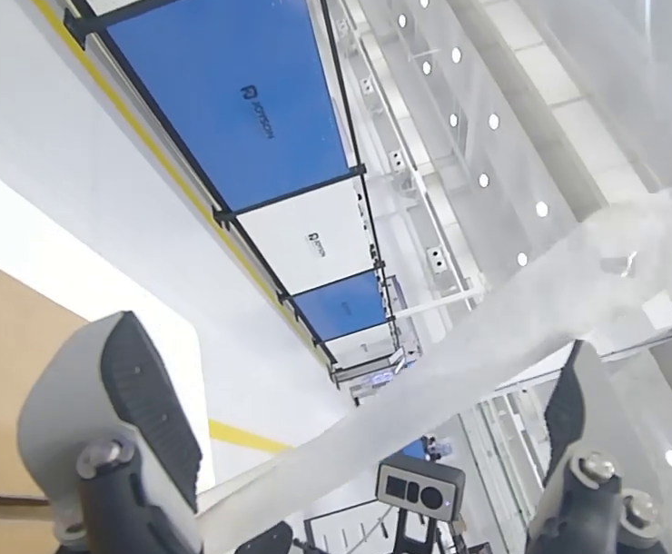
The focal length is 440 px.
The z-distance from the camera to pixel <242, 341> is 3032mm.
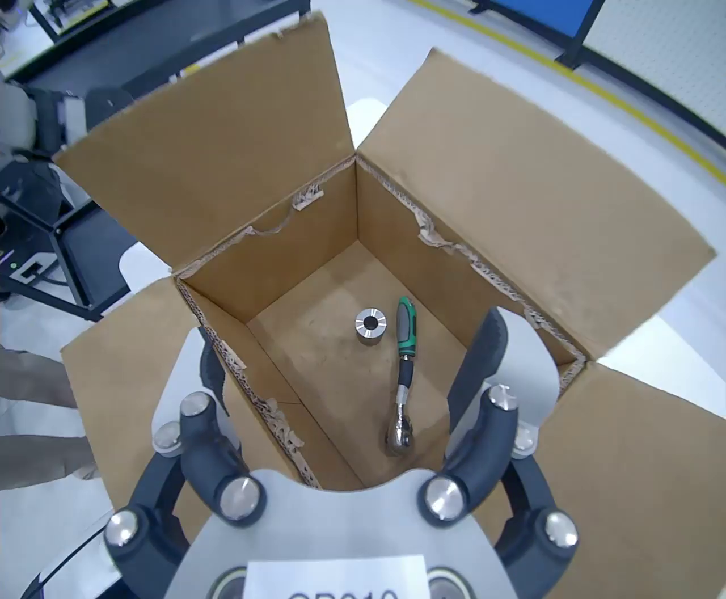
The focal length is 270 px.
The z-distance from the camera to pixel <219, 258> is 284mm.
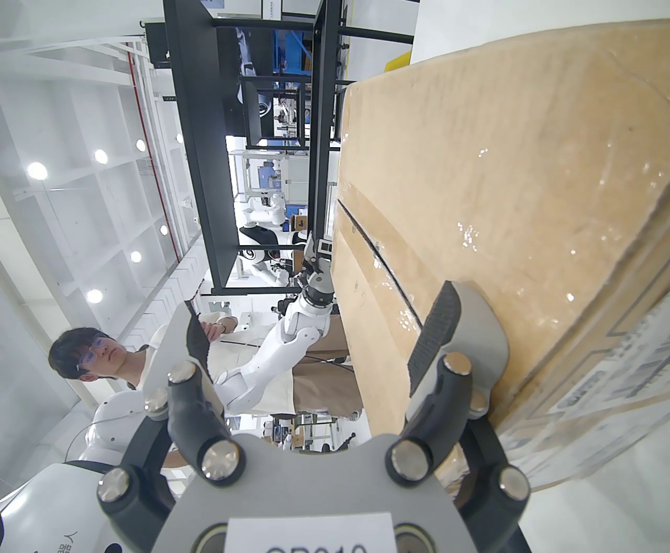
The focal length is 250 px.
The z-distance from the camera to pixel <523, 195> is 74mm.
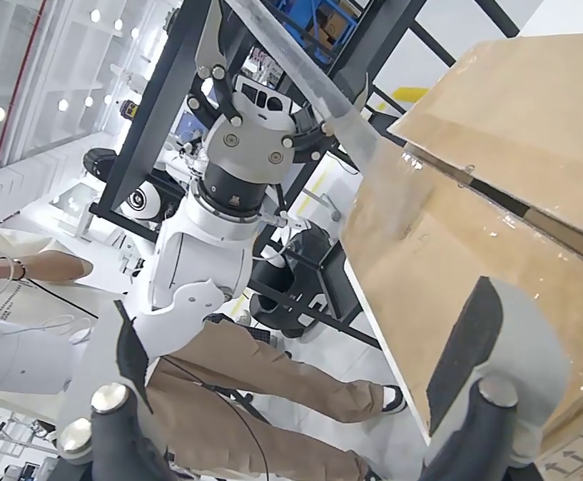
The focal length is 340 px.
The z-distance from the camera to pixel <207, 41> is 251mm.
